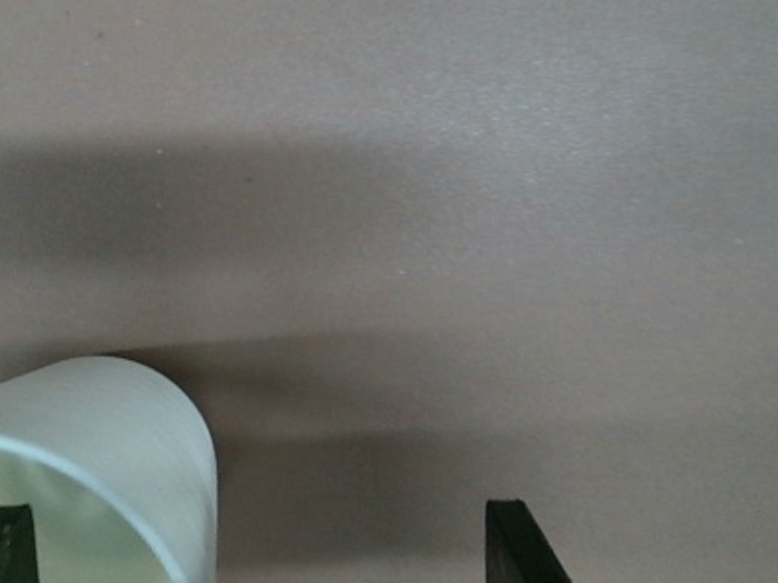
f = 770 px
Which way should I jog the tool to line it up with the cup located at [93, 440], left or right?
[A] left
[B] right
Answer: A
